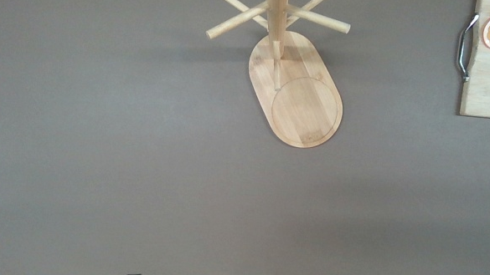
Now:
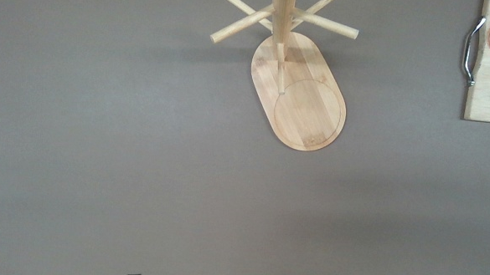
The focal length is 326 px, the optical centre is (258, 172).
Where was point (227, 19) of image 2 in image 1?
[223, 18]
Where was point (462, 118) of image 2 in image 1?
[458, 113]
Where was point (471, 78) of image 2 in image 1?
[465, 74]
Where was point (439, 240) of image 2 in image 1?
[437, 235]
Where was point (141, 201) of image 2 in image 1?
[141, 200]
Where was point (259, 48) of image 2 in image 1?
[256, 48]
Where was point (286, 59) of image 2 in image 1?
[283, 58]
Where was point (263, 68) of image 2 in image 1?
[260, 66]
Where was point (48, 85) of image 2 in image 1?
[50, 86]
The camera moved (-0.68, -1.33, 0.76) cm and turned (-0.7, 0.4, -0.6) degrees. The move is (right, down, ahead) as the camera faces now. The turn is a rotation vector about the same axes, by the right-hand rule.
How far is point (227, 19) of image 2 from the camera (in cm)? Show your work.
Same point in image 1: (223, 18)
Lens distortion: small
With the camera's turn undone = (223, 18) rotated by (0.7, -0.4, 0.6) degrees = (222, 13)
Parallax in y = 13 − 19 = -6 px, too small to triangulate
Depth ≈ 58.1 cm
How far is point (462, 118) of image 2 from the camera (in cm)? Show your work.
Same point in image 1: (458, 113)
Lens distortion: small
With the camera's turn undone = (458, 113) rotated by (0.7, -0.4, 0.6) degrees = (456, 111)
Parallax in y = 111 − 118 = -7 px, too small to triangulate
Depth ≈ 58.6 cm
